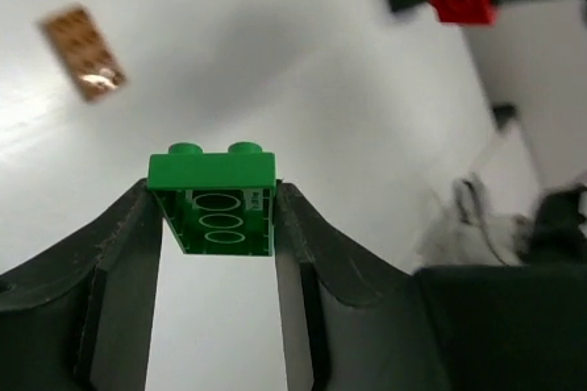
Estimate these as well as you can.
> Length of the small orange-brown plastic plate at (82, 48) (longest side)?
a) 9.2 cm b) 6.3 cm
b) 6.3 cm
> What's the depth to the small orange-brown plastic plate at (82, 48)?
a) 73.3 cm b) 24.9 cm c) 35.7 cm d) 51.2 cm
c) 35.7 cm
